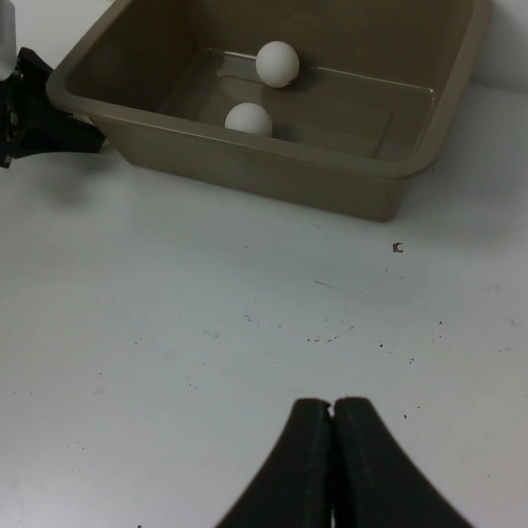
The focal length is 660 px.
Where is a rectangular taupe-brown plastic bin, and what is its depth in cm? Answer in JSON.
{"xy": [157, 74], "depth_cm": 61.7}
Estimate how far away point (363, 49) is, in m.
0.61
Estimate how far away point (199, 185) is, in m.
0.56
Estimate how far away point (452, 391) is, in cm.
44.1
